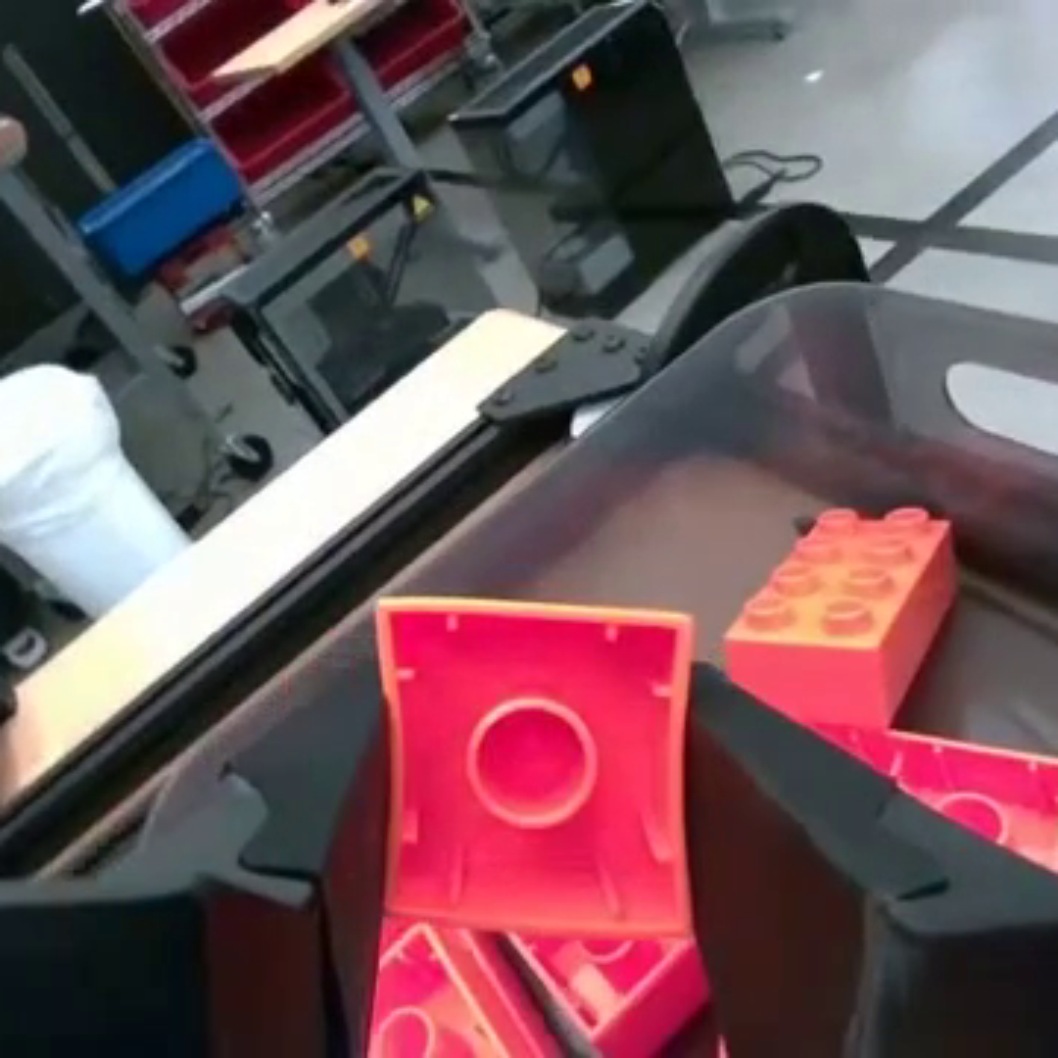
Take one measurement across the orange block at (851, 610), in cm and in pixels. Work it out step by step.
Physical size ~ 3.5 cm
Edges: (774, 572), (926, 648)
Apparent size = sqrt((926 - 774)**2 + (648 - 572)**2) = 170 px
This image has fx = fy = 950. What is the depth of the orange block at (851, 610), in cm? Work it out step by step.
Distance = focal length * physical size / apparent size = 950 * 3.5 / 170 = 19.6 cm
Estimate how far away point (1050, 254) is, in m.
1.578
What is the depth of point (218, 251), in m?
3.411
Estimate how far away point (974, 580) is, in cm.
22.9
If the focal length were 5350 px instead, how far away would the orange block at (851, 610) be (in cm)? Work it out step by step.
Distance = focal length * physical size / apparent size = 5350 * 3.5 / 170 = 110.1 cm
